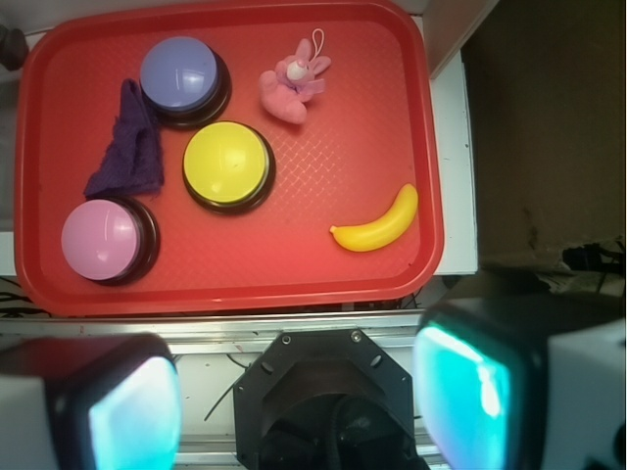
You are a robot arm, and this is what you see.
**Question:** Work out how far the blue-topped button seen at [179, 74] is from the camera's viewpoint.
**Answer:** 28.6 centimetres

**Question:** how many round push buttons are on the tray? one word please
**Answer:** three

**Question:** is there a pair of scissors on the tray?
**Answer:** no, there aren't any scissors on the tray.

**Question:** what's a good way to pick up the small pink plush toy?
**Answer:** gently grip its soft body

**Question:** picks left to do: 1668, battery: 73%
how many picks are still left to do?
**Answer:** there are 1668 picks left to do.

